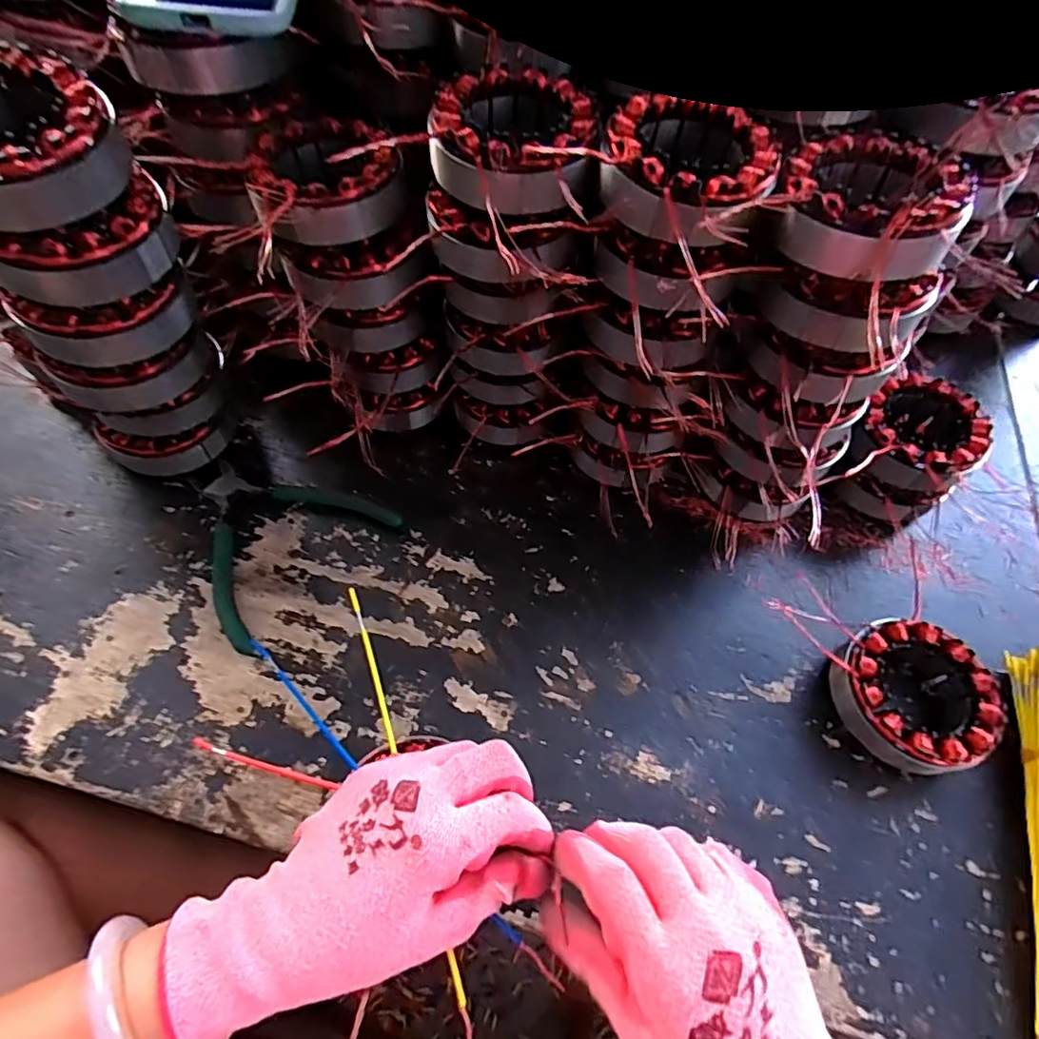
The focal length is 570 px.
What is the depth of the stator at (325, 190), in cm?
32.9
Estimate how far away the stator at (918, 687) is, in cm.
35.6
